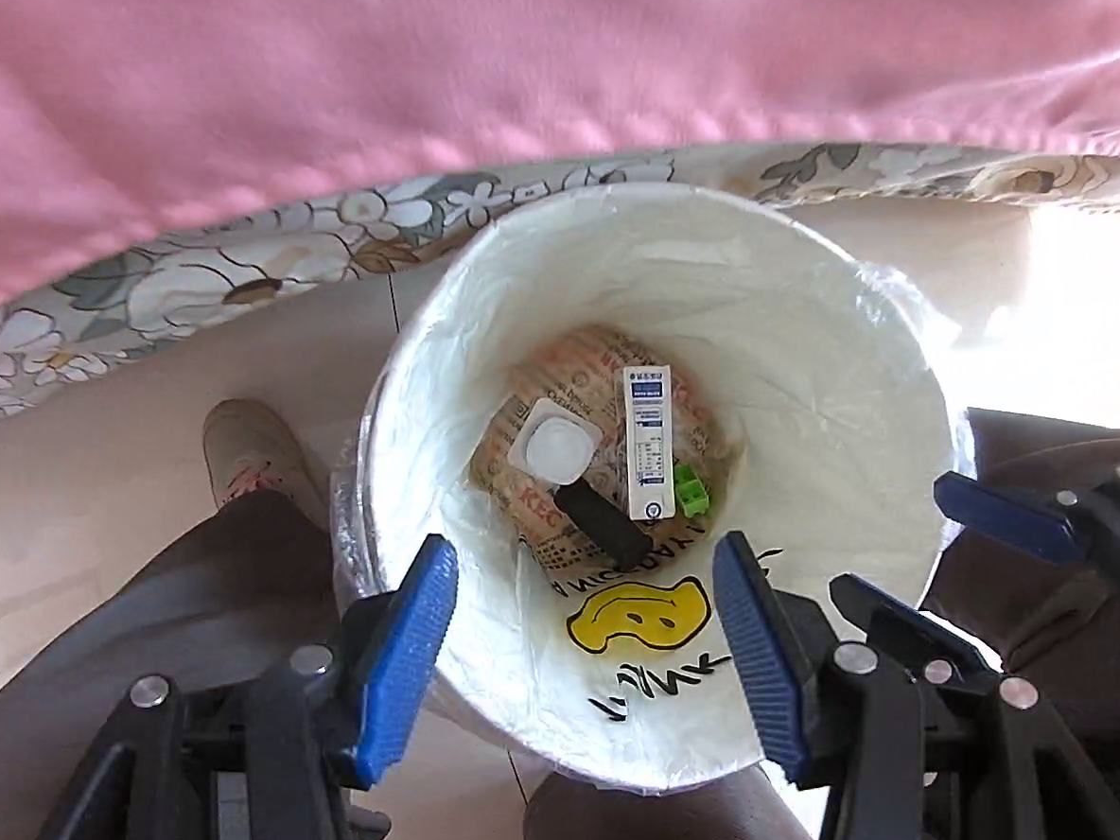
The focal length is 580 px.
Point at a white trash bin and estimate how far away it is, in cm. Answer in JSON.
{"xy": [821, 363], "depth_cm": 27.0}
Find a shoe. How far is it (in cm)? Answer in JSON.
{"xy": [244, 448], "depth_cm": 41.2}
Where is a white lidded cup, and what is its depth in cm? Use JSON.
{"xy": [553, 450], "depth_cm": 41.8}
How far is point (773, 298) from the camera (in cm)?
26.4
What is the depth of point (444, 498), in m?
0.279
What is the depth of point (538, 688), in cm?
23.9
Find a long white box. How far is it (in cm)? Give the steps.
Position in the image: (646, 439)
Endpoints: (646, 366), (652, 521)
Apparent span = √((652 - 646)² + (521 - 366)²) = 155 px
Real span ≈ 11.9 cm
Distance from the camera = focal length · real span / apparent span = 580 · 11.9 / 155 = 44.5 cm
